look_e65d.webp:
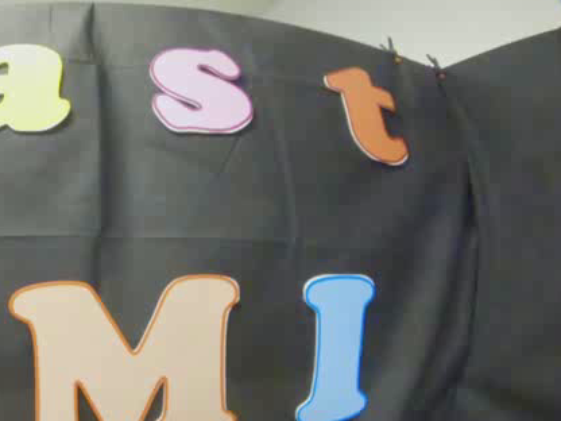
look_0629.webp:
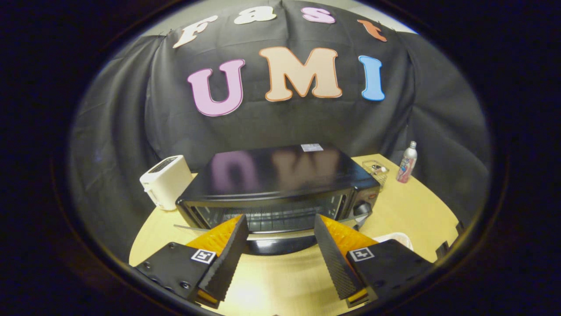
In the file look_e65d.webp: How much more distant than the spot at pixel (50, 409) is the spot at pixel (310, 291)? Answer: 275 mm
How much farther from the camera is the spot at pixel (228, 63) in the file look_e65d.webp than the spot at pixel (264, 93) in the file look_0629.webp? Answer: 340 mm
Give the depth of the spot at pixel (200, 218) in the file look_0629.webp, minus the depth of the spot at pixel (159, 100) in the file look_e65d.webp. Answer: -569 mm
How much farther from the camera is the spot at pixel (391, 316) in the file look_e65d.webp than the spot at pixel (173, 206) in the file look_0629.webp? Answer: 488 mm
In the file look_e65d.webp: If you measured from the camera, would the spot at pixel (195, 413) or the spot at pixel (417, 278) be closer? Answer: The spot at pixel (195, 413)
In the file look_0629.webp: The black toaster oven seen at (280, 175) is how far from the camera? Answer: 231 mm
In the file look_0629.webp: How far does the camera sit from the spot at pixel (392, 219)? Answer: 299 mm
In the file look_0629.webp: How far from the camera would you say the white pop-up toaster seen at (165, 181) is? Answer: 352 mm
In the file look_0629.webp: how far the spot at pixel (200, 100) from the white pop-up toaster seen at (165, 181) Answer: 432 mm
